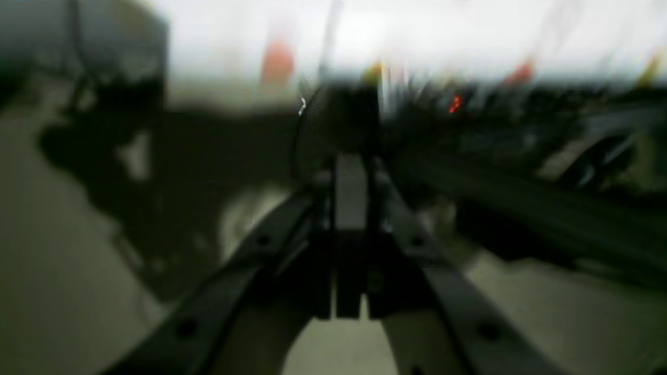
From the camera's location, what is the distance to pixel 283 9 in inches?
4.71

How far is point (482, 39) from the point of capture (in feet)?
0.435

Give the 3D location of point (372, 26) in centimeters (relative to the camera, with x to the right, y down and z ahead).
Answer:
(1.3, -5.2, 12.5)

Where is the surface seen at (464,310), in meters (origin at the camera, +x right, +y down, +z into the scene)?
(0.024, 0.022, 0.066)

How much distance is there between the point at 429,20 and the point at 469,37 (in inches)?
0.63

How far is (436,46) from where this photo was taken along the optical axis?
0.130 m

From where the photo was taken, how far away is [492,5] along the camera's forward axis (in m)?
0.130

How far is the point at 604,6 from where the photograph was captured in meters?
0.137

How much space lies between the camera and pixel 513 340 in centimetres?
6.0

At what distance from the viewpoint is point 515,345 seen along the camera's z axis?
0.193 feet

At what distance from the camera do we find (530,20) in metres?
0.134

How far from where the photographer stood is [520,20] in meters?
0.133

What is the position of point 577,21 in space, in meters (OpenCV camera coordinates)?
(0.088, -0.060, 0.136)
